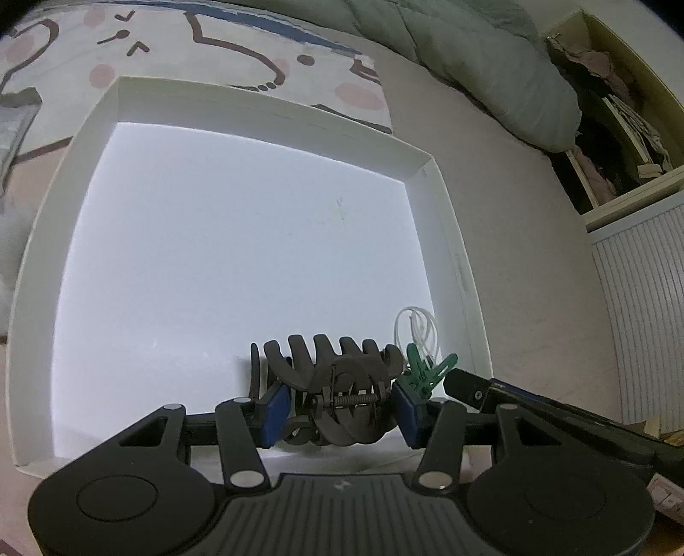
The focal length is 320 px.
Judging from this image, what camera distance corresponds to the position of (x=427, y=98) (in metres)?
0.511

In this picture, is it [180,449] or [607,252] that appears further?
[607,252]

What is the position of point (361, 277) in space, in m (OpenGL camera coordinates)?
(0.017, 0.029, -0.268)

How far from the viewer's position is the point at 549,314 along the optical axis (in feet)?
1.613

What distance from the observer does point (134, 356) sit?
0.163 m

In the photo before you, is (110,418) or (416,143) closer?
(110,418)

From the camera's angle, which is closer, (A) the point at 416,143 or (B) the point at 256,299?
(B) the point at 256,299

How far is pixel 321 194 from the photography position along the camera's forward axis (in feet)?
0.897

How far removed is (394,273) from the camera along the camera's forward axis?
0.289m

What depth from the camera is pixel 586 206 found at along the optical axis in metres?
0.812

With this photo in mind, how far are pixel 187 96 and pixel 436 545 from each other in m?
0.300

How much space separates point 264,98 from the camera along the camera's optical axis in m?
0.218

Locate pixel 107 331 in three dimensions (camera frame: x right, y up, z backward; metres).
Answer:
(-0.144, -0.012, -0.158)

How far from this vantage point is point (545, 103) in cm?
66.5

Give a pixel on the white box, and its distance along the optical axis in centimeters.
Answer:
(265, 102), 22.2 centimeters

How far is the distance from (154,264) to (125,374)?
0.075m

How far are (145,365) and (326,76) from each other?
1.307ft

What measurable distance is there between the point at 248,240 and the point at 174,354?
99 mm
